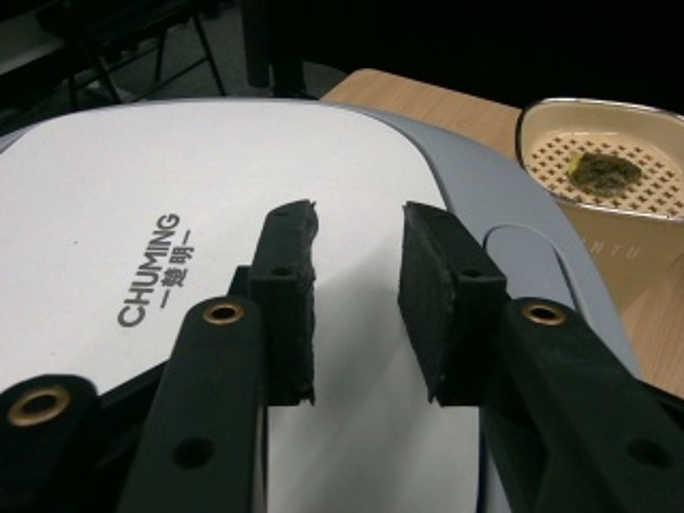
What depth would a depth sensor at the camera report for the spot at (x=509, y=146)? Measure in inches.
22.6
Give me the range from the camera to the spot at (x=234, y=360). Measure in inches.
2.5
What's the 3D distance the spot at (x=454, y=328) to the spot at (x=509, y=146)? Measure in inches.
21.5
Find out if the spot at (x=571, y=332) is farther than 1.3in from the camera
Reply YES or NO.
YES
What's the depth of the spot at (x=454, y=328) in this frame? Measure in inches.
3.2
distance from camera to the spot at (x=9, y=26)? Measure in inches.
64.4
